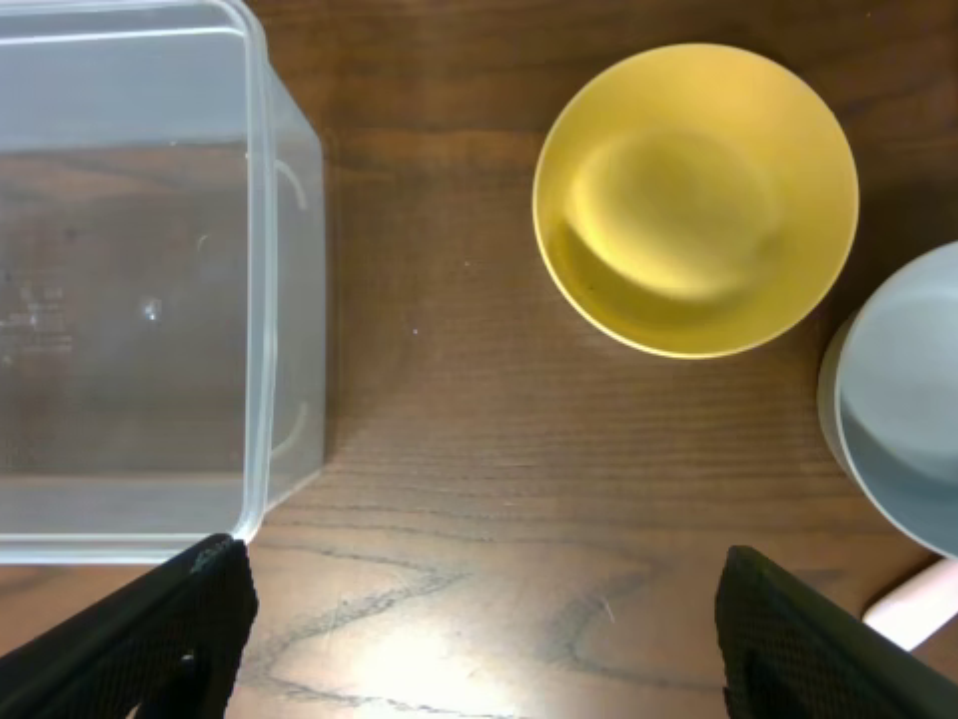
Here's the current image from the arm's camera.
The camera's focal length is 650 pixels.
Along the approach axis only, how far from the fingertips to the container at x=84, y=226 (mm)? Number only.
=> 235
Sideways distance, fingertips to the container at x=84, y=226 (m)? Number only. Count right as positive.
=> -0.190
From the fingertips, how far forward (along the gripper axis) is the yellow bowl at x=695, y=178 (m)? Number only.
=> 0.220
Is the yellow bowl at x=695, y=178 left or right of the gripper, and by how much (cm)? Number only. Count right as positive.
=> 9.5
